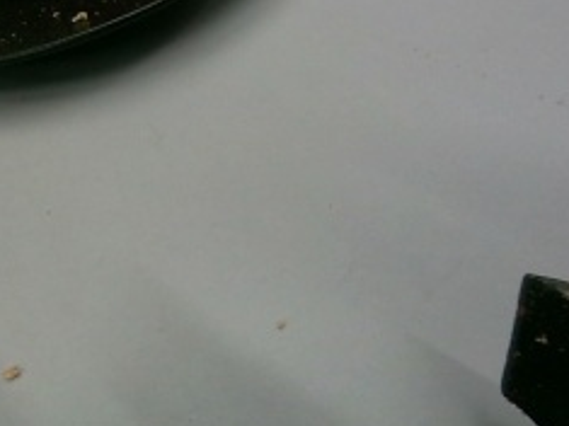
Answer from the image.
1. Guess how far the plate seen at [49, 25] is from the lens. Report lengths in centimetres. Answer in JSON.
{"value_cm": 19.4}
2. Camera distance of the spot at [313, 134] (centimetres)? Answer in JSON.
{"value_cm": 16.6}
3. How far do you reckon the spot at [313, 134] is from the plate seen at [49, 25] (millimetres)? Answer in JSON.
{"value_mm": 113}
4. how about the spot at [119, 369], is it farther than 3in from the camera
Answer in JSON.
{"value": true}
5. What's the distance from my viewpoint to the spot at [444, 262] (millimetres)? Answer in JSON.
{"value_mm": 134}
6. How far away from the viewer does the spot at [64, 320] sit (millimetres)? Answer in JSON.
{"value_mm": 131}
